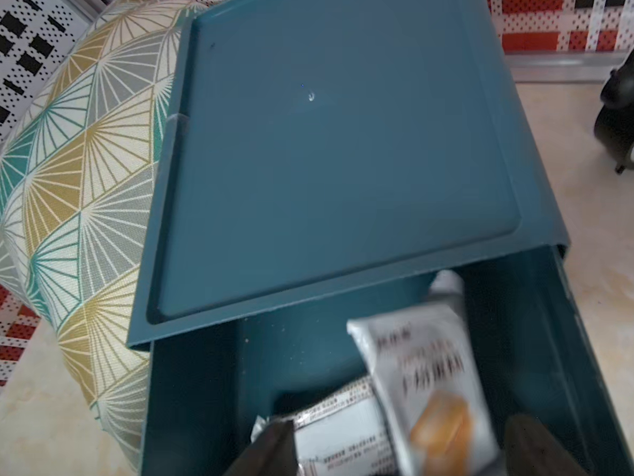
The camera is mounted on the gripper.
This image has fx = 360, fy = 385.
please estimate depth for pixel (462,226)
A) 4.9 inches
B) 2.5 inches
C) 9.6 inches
A)
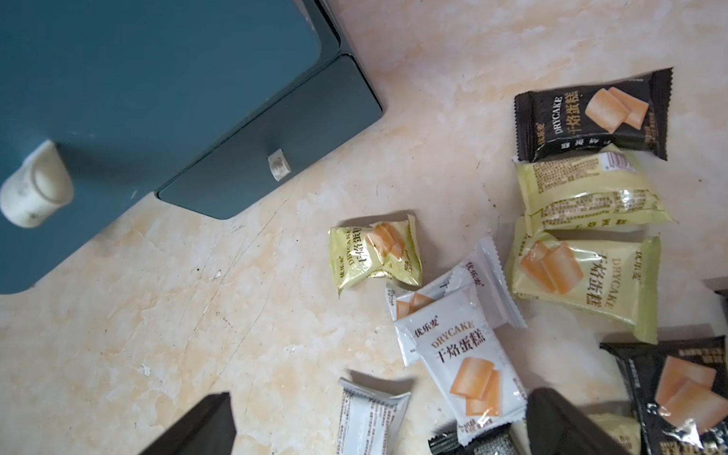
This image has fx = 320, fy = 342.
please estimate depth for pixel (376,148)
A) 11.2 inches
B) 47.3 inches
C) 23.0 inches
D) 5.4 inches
A)
